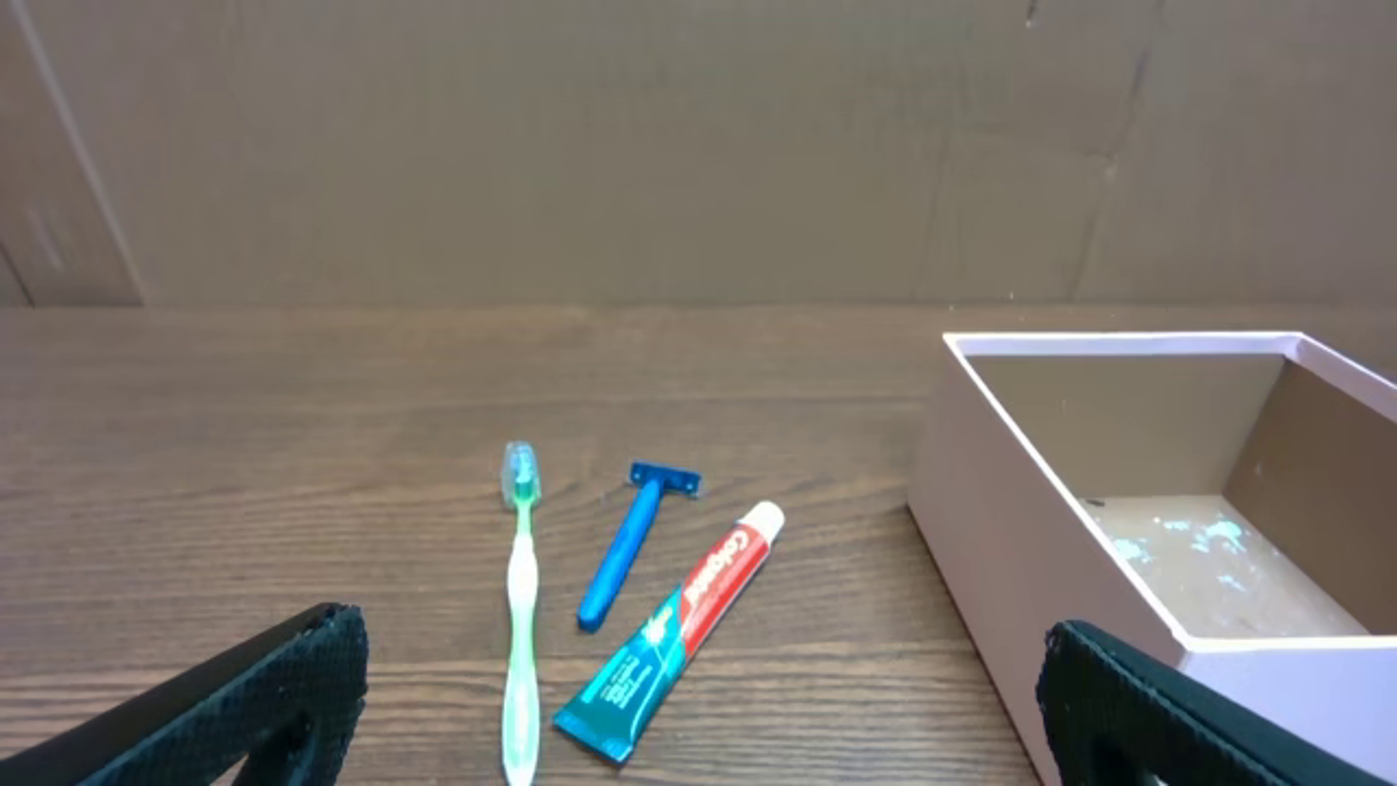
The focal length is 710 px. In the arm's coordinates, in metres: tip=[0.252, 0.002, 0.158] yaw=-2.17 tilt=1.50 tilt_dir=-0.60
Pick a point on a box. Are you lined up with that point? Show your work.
Box: pixel (1151, 494)
Where the gripper would land if it went straight down: below the picture
Error right in the picture ≈ 0.258 m
Error up in the picture ≈ 0.248 m
Picture right, in the arm's axes = (cos(yaw), sin(yaw)) = (cos(-2.17), sin(-2.17)) = (-0.564, -0.826)
Picture up, in the arm's axes = (-sin(yaw), cos(yaw)) = (0.826, -0.564)
Move = error right × picture right + error up × picture up = 0.258 × (-0.564, -0.826) + 0.248 × (0.826, -0.564) = (0.059, -0.353) m
New position = tip + move = (0.252, 0.002) + (0.059, -0.353) = (0.311, -0.351) m
Distance to move = √(0.059² + (-0.353)²) = 0.358 m
Lined up (within 0.02 m)? 0.358 ≥ 0.02, so no
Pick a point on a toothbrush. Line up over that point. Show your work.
Toothbrush: pixel (520, 487)
Where the gripper would land if it went straight down: below the picture
Error right in the picture ≈ -0.089 m
Error up in the picture ≈ 0.231 m
Picture right, in the arm's axes = (cos(yaw), sin(yaw)) = (cos(-2.17), sin(-2.17)) = (-0.564, -0.826)
Picture up, in the arm's axes = (-sin(yaw), cos(yaw)) = (0.826, -0.564)
Move = error right × picture right + error up × picture up = -0.089 × (-0.564, -0.826) + 0.231 × (0.826, -0.564) = (0.241, -0.057) m
New position = tip + move = (0.252, 0.002) + (0.241, -0.057) = (0.493, -0.055) m
Distance to move = √(0.241² + (-0.057)²) = 0.248 m
Lined up before moving (within 0.02 m)? 0.248 ≥ 0.02, so no
